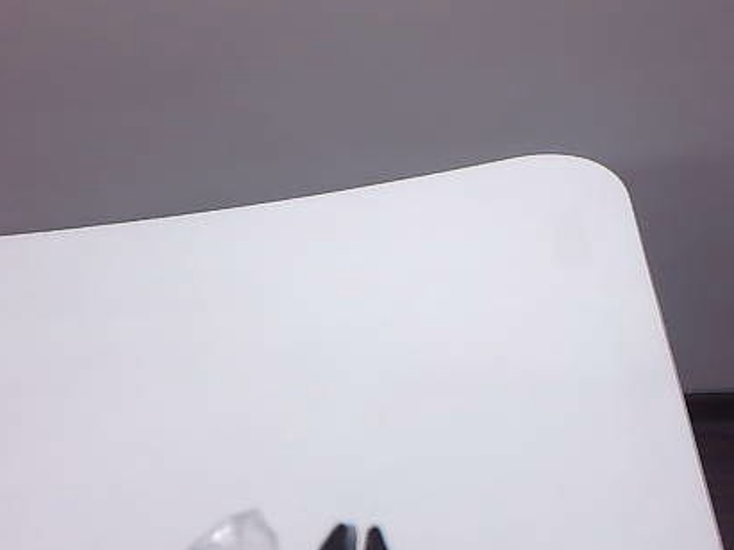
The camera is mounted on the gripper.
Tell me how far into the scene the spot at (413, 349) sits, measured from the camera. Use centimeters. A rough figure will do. 39 cm.
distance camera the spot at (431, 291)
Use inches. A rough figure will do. 16 in.
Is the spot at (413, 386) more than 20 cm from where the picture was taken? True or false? True.
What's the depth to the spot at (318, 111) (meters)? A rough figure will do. 0.83 m.
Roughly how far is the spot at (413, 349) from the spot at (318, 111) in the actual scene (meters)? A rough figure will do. 0.49 m.
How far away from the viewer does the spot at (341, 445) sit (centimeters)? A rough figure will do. 36 cm.
